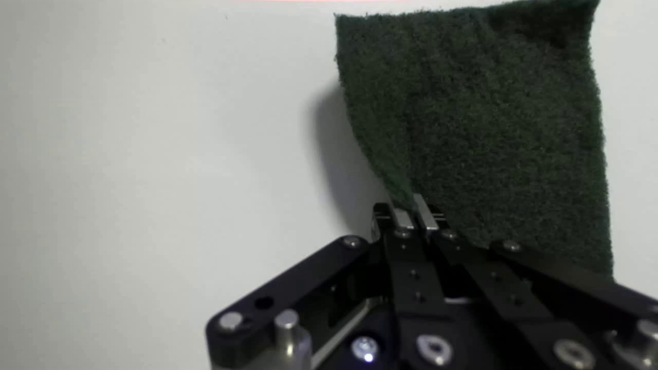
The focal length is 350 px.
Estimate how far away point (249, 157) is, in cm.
17.1
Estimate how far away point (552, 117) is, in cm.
15.9
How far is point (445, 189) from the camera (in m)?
0.17
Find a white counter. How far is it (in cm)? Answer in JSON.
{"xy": [153, 180], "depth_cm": 17.4}
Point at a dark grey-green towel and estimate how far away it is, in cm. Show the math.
Position in the image: (493, 112)
Endpoints: (362, 149), (603, 135)
Apparent size = √((603 - 362)² + (149 - 135)²) = 241 px
Actual size ≈ 10.7 cm
Depth = focal length × actual size / apparent size = 350 × 10.7 / 241 = 15.5 cm
